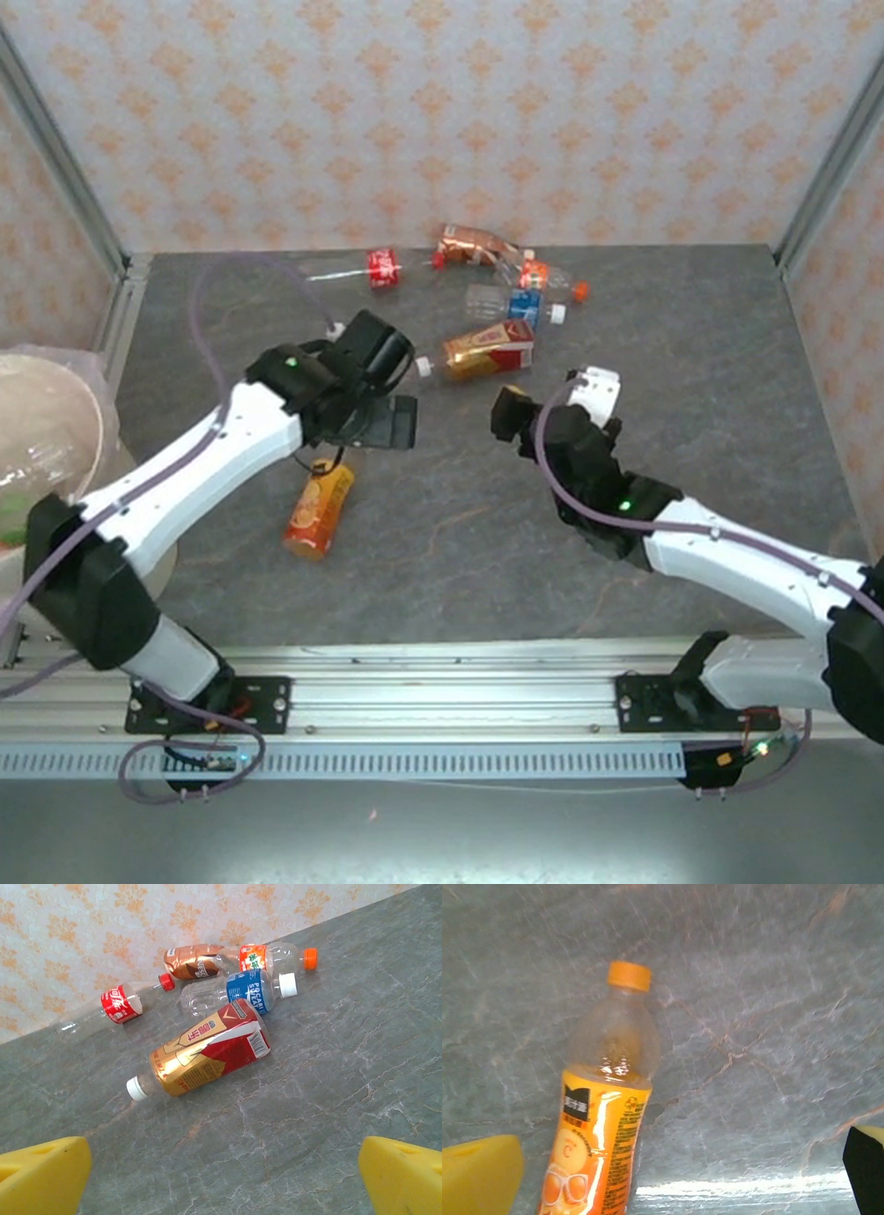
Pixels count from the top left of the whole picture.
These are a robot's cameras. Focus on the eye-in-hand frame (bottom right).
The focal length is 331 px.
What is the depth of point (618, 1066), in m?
0.211
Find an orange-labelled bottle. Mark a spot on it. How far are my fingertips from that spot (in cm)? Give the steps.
Where the fingertips would meet: pixel (682, 1143), depth ~ 9.4 cm
Orange-labelled bottle: pixel (600, 1113), depth ~ 20.4 cm
Ahead = object depth - fingertip depth = 20.4 - 9.4 = 11.0 cm
Right of the fingertips ~ -4.9 cm
Down from the fingertips ~ 2.2 cm
Distance = sqrt(ahead**2 + right**2 + down**2) = sqrt(11.0**2 + (-4.9)**2 + 2.2**2) = 12.2 cm
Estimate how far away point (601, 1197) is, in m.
0.207
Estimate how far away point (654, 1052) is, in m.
0.248
